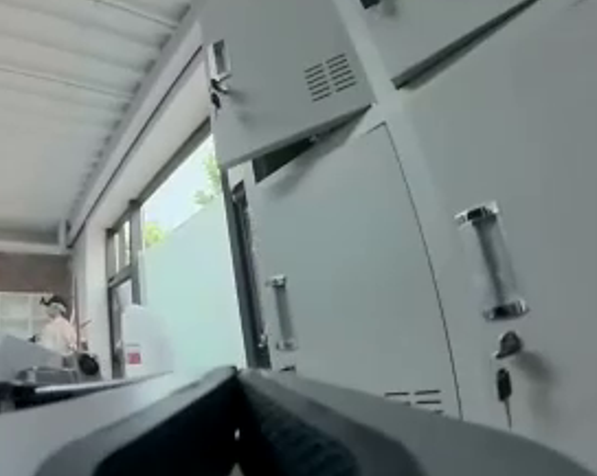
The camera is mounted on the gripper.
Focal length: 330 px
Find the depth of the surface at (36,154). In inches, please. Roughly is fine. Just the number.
93
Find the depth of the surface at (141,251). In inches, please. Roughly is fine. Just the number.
116
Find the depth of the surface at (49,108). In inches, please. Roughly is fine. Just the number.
76
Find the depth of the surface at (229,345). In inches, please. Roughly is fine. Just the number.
76
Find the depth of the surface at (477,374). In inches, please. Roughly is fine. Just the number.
13
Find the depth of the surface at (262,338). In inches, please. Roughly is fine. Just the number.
63
